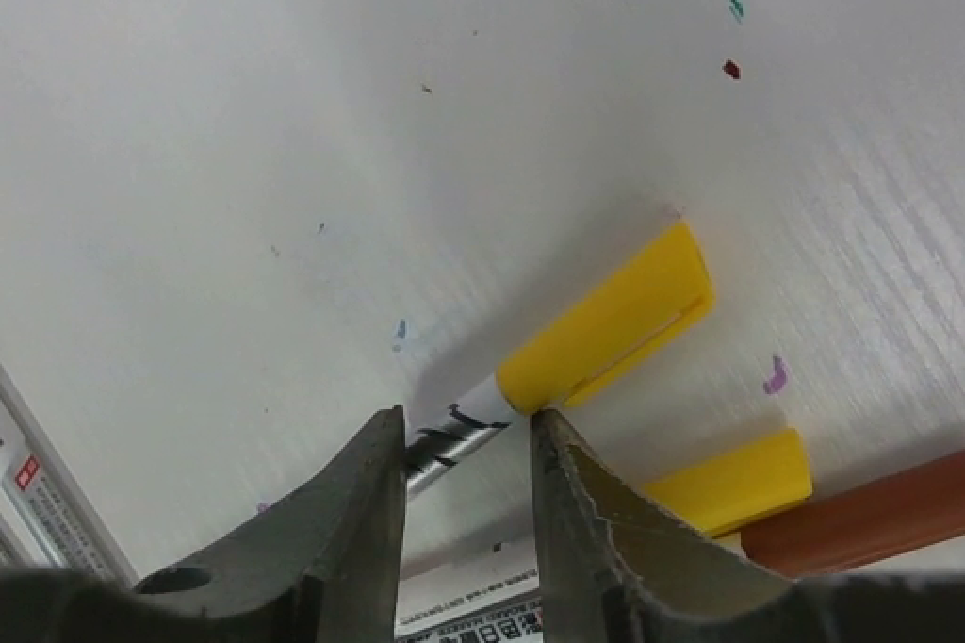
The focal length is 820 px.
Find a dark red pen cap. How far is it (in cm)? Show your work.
Position in the image: (941, 500)
Edge pixels: (866, 485), (890, 554)
Size in pixels = sqrt((890 - 866)**2 + (554 - 485)**2) = 73 px
Physical size ~ 1.2 cm
Depth = focal length * physical size / size in pixels = 820 * 1.2 / 73 = 13.5 cm
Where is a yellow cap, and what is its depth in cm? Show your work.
Position in the image: (653, 298)
Edge pixels: (510, 404), (702, 260)
Size in pixels = sqrt((702 - 510)**2 + (404 - 260)**2) = 240 px
Physical size ~ 4.1 cm
Depth = focal length * physical size / size in pixels = 820 * 4.1 / 240 = 14.0 cm
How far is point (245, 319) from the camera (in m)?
0.165
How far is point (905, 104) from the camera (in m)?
0.125
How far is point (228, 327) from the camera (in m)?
0.167
